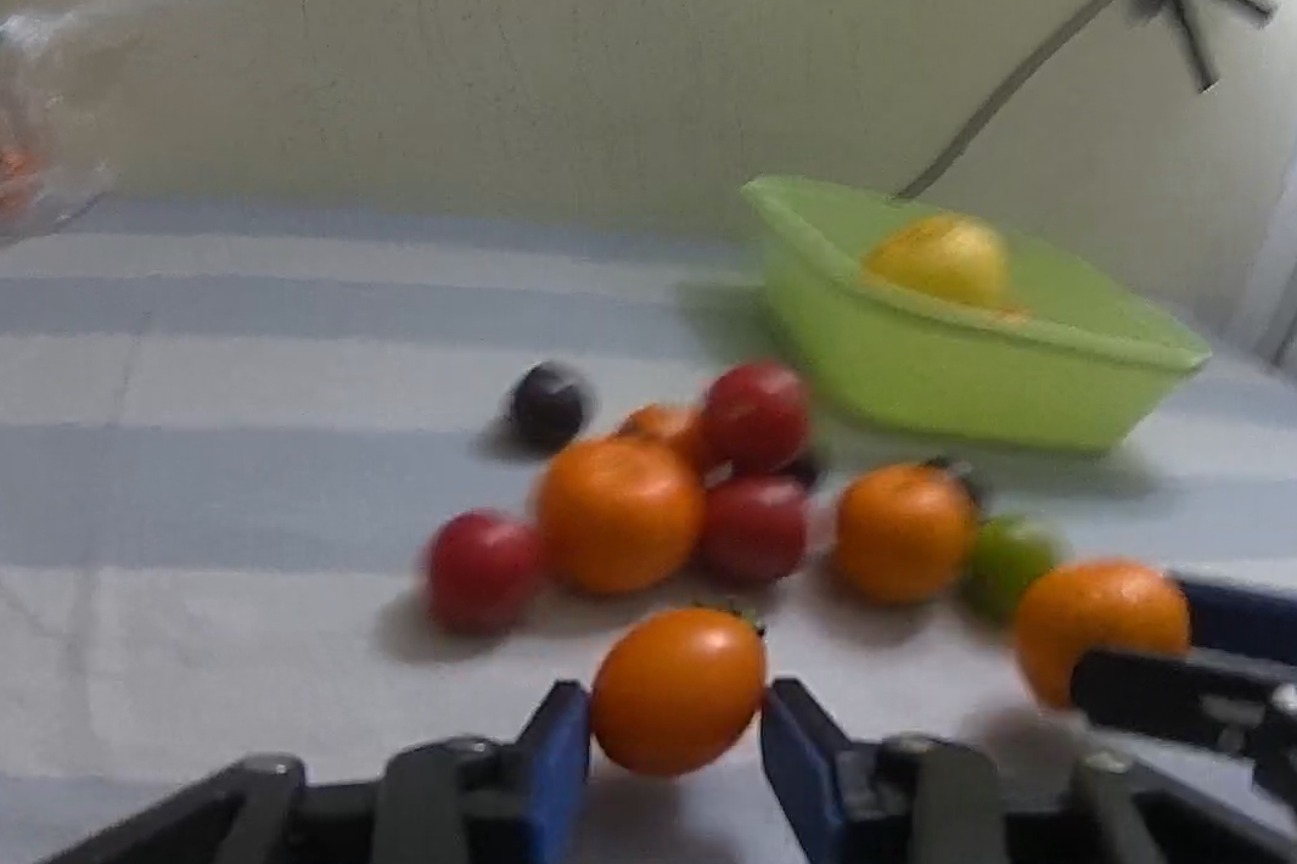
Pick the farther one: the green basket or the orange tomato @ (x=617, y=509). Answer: green basket
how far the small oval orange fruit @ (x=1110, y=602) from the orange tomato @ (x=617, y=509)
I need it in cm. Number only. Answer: 11.0
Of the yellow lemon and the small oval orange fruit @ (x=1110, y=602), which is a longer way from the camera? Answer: yellow lemon
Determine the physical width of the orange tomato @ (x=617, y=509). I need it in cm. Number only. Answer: 3.9
